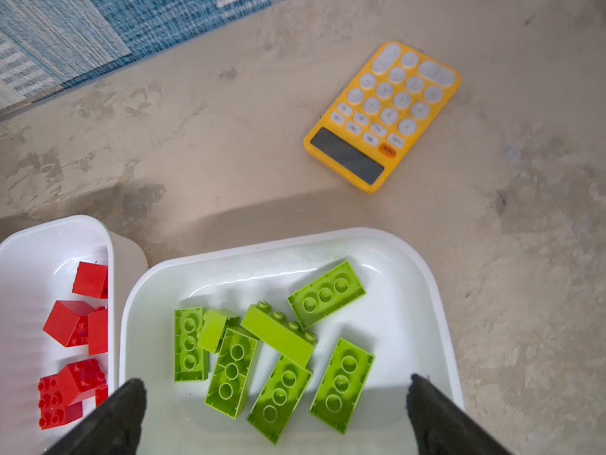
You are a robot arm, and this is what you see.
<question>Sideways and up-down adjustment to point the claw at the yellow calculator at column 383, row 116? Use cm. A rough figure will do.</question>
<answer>Needs 11 cm right and 7 cm up to point at the yellow calculator at column 383, row 116.</answer>
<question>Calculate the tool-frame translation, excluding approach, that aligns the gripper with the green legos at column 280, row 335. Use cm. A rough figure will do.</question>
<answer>Aligning the claw with the green legos at column 280, row 335 in the end effector's frame takes 1 cm right and 8 cm down.</answer>
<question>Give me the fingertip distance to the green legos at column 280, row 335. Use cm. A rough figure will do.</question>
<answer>It measures 14 cm.</answer>
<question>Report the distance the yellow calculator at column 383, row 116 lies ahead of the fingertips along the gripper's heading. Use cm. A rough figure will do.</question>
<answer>22 cm.</answer>
